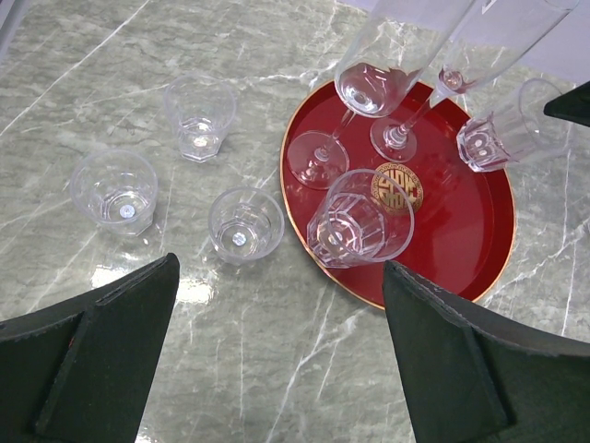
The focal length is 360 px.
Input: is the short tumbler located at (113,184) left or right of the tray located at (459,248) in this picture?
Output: Left
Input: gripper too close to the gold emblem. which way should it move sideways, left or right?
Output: Left
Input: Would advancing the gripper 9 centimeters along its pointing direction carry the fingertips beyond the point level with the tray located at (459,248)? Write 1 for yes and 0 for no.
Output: 0
